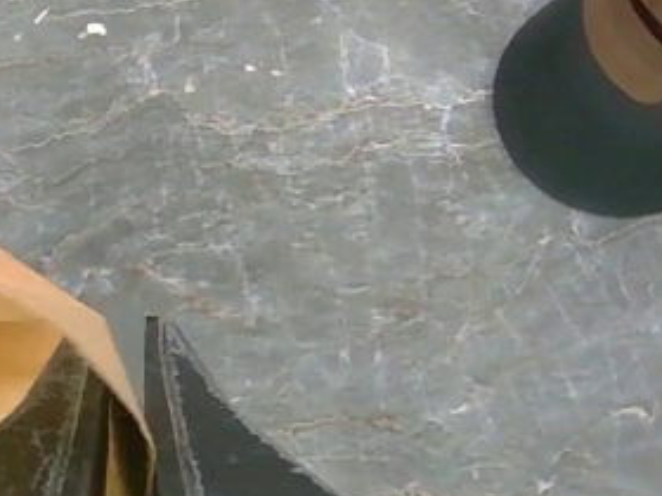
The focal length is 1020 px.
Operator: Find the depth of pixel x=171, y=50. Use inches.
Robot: 15.9 in
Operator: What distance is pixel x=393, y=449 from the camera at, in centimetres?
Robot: 37.6 cm
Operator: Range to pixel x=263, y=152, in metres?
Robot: 0.399 m
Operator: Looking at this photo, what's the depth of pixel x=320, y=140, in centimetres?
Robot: 40.3 cm
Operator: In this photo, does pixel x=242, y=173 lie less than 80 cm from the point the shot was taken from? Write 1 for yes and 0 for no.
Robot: 1
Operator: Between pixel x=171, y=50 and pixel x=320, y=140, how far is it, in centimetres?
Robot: 7.0 cm
